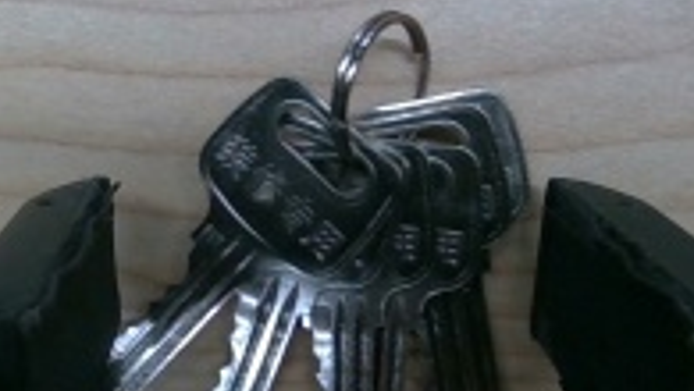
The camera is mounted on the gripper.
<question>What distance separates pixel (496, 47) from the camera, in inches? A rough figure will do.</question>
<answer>4</answer>
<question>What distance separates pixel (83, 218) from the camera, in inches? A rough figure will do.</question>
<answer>3</answer>
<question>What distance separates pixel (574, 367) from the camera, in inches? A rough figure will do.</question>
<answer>3</answer>
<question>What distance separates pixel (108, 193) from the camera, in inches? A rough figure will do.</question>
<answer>4</answer>
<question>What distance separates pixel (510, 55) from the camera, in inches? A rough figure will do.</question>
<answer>4</answer>
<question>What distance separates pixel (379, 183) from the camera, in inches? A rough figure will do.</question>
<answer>4</answer>
